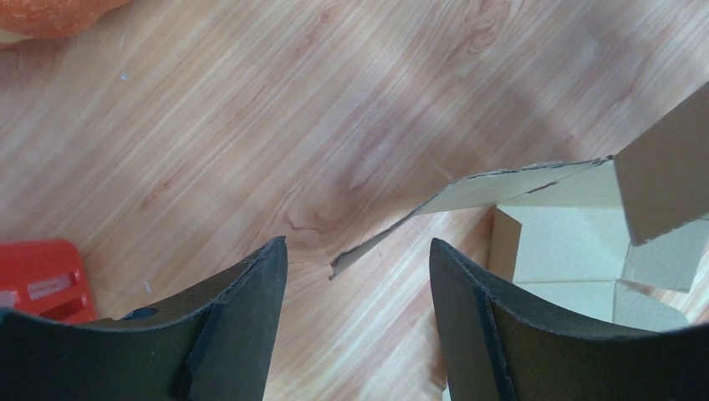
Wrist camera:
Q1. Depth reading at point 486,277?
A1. 10.5 cm.

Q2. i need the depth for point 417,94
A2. 24.2 cm.

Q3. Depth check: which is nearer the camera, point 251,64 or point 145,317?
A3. Point 145,317.

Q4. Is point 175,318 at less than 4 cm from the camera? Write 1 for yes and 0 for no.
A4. 0

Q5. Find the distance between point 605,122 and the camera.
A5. 27.0 cm.

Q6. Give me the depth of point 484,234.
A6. 25.7 cm.

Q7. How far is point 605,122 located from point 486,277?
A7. 23.7 cm.

